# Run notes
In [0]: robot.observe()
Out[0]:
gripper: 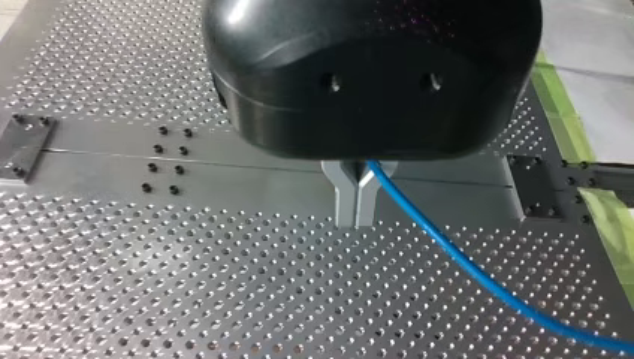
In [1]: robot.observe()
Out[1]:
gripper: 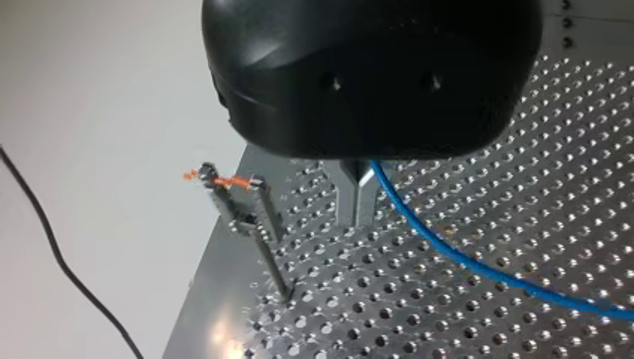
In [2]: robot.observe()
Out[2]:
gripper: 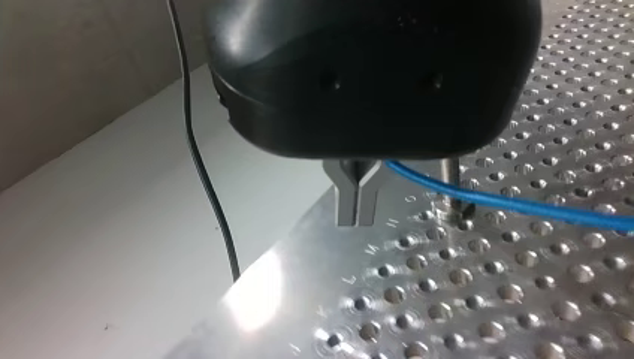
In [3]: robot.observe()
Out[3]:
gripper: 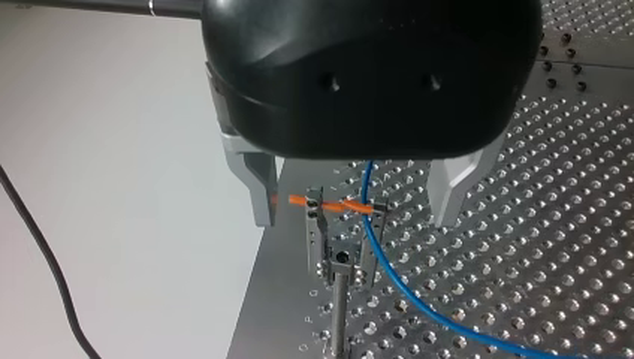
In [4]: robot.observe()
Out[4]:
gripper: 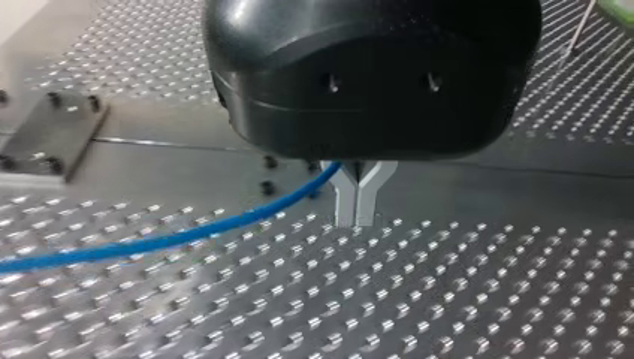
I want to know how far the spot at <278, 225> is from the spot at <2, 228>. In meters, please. 0.159
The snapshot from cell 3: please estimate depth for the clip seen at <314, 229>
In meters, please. 0.190
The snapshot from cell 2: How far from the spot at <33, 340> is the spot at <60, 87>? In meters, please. 1.428
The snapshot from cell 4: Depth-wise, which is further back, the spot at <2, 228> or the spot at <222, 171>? spot at <222, 171>
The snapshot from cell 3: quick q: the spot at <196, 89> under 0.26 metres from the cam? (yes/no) No.
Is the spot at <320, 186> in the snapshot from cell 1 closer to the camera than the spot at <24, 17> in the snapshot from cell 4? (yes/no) Yes.
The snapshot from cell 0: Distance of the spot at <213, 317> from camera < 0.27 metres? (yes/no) No.
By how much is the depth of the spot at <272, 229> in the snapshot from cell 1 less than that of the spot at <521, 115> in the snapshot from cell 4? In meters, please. 0.202
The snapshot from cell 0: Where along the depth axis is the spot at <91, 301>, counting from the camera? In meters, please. 0.437
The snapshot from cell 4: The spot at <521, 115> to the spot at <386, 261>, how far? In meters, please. 0.255
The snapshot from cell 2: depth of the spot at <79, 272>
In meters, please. 1.384
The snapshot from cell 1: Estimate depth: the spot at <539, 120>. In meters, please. 0.417
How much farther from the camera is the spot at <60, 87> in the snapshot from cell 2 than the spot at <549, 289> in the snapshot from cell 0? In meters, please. 1.690
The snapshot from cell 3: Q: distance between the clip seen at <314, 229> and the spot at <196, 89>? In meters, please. 0.375
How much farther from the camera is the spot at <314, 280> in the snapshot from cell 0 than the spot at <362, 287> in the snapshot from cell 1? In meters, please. 0.129
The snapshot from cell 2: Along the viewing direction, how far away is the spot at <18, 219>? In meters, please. 1.737
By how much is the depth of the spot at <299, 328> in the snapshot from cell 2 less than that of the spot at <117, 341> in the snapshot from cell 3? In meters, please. 0.133
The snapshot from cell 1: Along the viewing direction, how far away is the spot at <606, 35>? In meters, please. 0.467
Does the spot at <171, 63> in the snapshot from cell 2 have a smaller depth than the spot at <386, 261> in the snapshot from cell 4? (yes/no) No.
